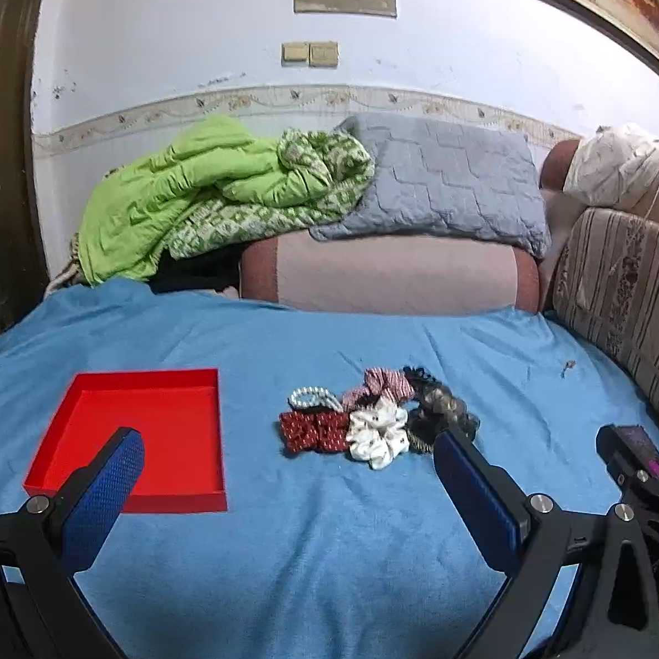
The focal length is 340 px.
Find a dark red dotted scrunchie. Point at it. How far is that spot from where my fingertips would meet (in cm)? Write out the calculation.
Where the fingertips would meet: at (289, 420), depth ≈ 13.1 cm
Dark red dotted scrunchie: at (306, 431), depth ≈ 39.0 cm
Ahead = object depth − fingertip depth = 39.0 − 13.1 = 25.9 cm
Right of the fingertips ≈ 2.0 cm
Down from the fingertips ≈ 8.3 cm
Distance = √(ahead² + right² + down²) = √(25.9² + 2.0² + 8.3²) = 27.3 cm
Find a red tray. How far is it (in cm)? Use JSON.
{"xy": [170, 406], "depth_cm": 46.1}
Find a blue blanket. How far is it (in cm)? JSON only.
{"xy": [334, 570], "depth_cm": 25.5}
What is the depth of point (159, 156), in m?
0.830
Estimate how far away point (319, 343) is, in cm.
64.6
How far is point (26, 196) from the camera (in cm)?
90.9
